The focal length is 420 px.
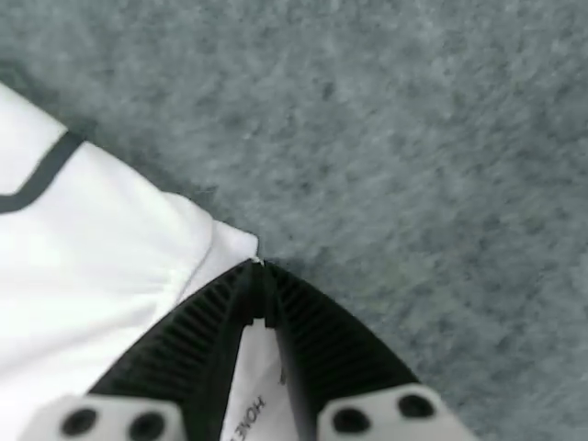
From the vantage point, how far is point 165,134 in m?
0.107

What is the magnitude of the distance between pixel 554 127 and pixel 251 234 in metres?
0.092

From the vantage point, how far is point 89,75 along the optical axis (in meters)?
0.100

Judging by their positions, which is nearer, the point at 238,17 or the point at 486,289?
the point at 238,17

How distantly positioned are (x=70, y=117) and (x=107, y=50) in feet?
0.061

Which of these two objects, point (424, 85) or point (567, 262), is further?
point (567, 262)

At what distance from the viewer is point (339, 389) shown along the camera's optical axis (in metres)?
0.084

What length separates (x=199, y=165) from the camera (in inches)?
4.34

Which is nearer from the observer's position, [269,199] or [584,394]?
[269,199]

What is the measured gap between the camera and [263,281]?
4.64 inches

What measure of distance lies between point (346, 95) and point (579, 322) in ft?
0.373

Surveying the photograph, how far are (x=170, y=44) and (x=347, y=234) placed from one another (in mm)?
69

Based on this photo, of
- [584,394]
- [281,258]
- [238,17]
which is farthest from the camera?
[584,394]

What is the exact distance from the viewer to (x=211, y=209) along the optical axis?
114 millimetres

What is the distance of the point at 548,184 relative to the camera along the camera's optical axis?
0.126m

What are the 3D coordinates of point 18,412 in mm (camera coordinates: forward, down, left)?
(118, 56, 77)

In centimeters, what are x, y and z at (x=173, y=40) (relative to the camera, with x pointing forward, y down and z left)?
(10.0, -4.2, 2.8)

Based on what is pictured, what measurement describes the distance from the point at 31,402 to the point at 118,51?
99mm

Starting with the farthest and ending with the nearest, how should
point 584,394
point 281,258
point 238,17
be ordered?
1. point 584,394
2. point 281,258
3. point 238,17

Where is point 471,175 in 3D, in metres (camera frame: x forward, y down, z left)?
(0.122, -0.012, -0.053)

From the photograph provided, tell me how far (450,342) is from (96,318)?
0.109m

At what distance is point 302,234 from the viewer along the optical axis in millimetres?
120

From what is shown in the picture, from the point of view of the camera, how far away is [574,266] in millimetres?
136
